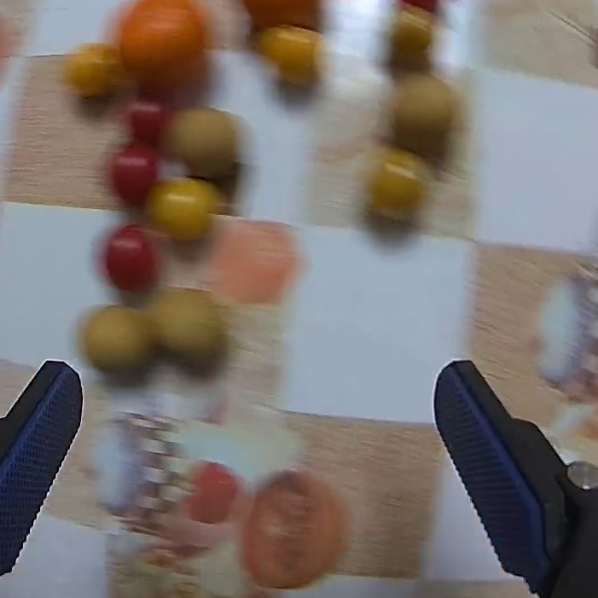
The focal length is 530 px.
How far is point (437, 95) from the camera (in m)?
0.172
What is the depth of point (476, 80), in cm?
18.6
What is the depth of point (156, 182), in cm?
19.1
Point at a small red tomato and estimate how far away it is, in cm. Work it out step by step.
Location: (129, 254)
Endpoints: (121, 227), (137, 290)
Apparent span = √((137 − 121)² + (290 − 227)²) = 65 px
Physical span ≈ 2.4 cm
Distance from the camera = focal length × physical span / apparent span = 530 × 2.4 / 65 = 19.6 cm
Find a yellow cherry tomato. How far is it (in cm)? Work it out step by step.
Location: (181, 208)
Endpoints: (151, 193), (212, 220)
Apparent span = √((212 − 151)² + (220 − 193)²) = 67 px
Physical span ≈ 2.4 cm
Distance from the camera = focal length × physical span / apparent span = 530 × 2.4 / 67 = 19.0 cm
